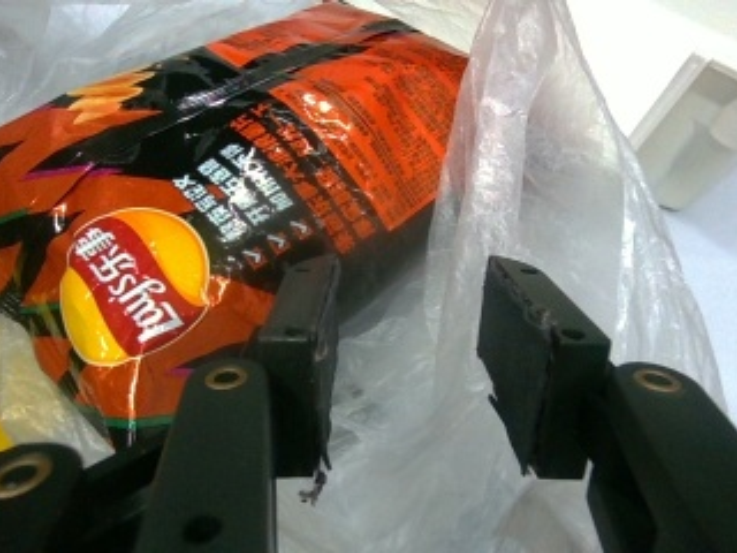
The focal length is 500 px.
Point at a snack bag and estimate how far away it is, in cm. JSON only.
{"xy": [245, 157], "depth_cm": 14.9}
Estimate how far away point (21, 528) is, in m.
0.05
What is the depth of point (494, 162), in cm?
12.2
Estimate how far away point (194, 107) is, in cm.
16.2
